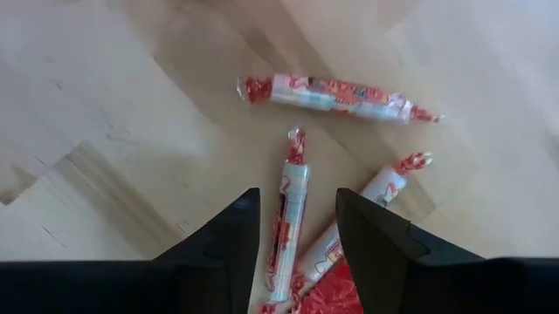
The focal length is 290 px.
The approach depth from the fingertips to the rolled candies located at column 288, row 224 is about 12mm.
